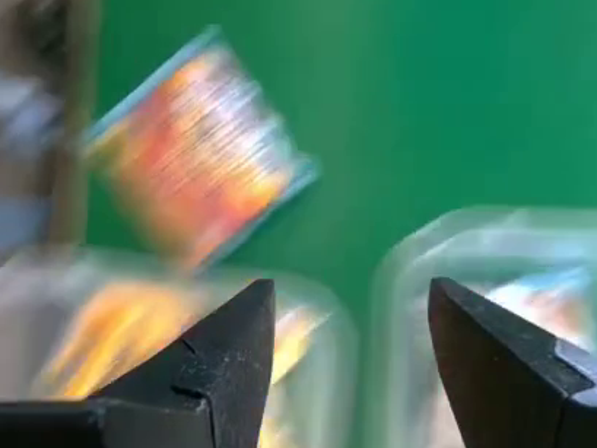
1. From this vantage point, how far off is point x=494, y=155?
36.0cm.
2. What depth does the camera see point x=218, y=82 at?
35.6cm.
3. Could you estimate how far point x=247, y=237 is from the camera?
37.5cm.
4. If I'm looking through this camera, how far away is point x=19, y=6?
35.7cm.
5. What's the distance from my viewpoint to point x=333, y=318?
36.7cm.
